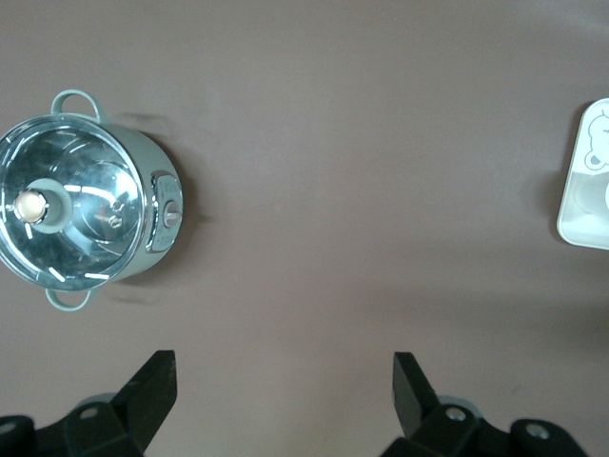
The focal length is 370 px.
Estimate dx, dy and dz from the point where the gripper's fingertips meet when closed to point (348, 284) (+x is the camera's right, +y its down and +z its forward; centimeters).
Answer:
(7.9, 2.3, 44.9)

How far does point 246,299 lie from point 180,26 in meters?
0.461

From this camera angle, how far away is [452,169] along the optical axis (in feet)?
1.905

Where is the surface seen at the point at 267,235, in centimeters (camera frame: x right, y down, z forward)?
(-6.6, 0.5, 61.6)

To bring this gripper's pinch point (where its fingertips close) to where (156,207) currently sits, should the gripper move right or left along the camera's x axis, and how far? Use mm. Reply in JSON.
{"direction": "left", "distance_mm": 198}

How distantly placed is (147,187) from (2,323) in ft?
1.481

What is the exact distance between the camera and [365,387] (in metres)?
0.629

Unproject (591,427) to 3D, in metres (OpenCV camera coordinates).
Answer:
(0.465, 0.320, 0.601)

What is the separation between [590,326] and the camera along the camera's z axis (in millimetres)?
586

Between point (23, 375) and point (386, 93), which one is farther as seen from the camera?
point (23, 375)

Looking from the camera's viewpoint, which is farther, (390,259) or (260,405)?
(260,405)

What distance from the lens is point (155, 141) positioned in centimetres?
61.5

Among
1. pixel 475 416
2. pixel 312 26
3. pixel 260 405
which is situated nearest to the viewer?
pixel 475 416

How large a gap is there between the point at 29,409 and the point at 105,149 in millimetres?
533

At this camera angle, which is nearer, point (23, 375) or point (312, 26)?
point (312, 26)

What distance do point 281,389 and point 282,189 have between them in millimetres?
347

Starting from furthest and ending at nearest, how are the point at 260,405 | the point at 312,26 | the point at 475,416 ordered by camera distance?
the point at 260,405, the point at 312,26, the point at 475,416

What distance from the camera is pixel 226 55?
0.590 meters

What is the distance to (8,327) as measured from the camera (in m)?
0.675

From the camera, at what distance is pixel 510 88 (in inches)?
22.06

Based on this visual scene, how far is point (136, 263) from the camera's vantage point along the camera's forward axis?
1.719ft

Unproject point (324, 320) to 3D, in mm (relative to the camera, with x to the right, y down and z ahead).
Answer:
(28, 148, 624)

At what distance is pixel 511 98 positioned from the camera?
56.2cm

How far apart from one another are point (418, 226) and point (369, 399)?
30.8 cm

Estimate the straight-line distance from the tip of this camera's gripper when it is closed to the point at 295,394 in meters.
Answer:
0.526

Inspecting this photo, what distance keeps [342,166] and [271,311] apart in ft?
0.889

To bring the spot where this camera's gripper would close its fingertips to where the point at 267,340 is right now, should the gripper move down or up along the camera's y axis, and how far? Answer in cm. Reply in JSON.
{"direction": "down", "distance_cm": 12.3}
